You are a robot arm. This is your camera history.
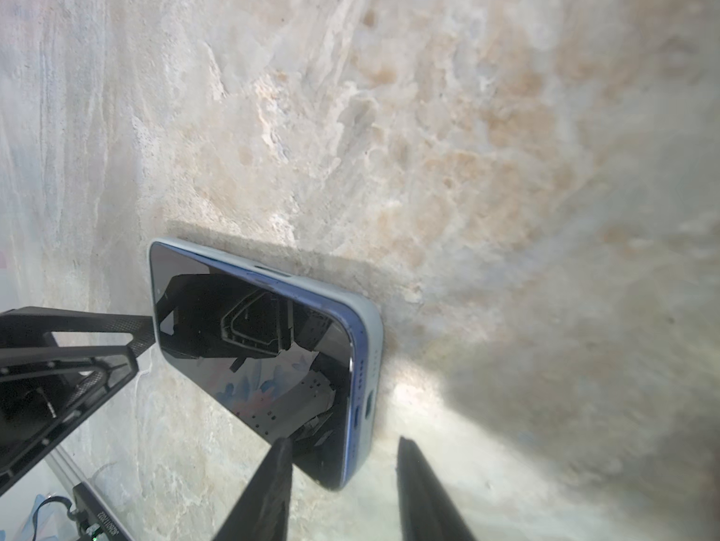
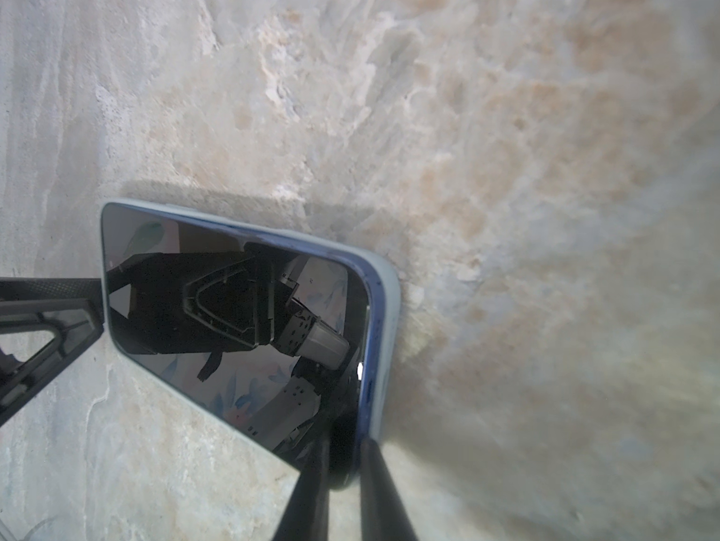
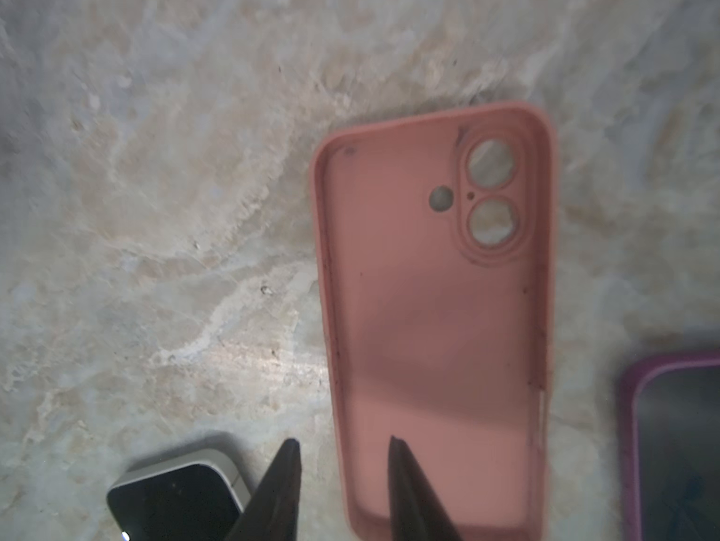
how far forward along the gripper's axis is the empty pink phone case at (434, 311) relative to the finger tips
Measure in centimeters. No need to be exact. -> 4 centimetres.
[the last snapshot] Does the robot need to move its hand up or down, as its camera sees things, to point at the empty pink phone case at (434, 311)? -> That's a move up.
